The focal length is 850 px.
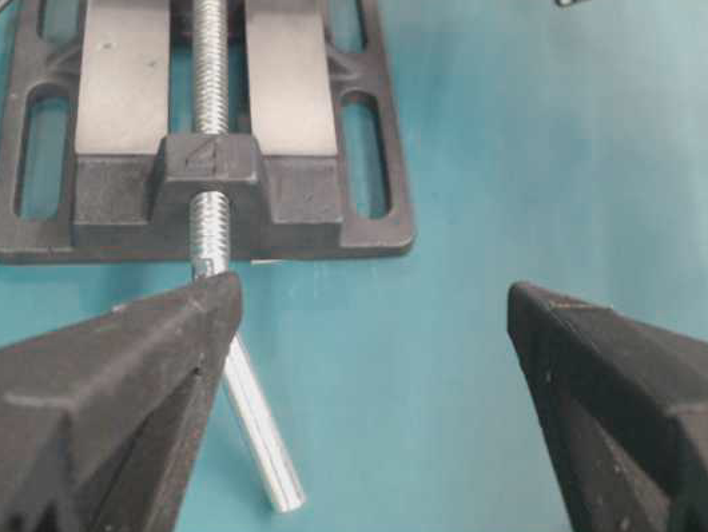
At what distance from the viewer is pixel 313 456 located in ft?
0.978

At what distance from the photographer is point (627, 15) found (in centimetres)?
43.9

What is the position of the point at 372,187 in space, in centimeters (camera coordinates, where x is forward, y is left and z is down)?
(36.0, -0.8, -3.3)

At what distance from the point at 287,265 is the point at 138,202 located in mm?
63

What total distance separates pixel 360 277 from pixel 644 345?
22.3cm

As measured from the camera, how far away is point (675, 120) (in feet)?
1.331

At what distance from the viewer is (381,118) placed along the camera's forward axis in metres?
0.370

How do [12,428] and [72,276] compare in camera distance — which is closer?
[12,428]

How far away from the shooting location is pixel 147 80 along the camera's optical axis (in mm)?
337

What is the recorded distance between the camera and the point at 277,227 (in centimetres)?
31.6

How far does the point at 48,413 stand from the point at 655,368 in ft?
0.238

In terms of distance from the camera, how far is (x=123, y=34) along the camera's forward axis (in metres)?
0.347

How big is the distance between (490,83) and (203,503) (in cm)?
23.2

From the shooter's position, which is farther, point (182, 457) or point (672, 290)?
point (672, 290)

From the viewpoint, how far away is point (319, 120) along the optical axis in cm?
34.0

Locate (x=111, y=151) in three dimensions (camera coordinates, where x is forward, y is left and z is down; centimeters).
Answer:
(31.7, 9.0, -4.3)

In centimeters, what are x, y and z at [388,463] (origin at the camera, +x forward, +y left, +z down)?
(30.1, -1.2, 6.9)

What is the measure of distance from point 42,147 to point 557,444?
0.273m

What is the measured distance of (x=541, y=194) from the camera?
0.371 meters

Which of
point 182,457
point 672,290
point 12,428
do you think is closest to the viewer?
point 12,428

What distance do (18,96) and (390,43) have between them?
0.169 metres

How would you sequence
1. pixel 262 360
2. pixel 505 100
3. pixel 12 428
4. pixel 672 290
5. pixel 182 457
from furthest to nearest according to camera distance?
pixel 505 100 → pixel 672 290 → pixel 262 360 → pixel 182 457 → pixel 12 428

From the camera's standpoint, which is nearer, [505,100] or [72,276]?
[72,276]
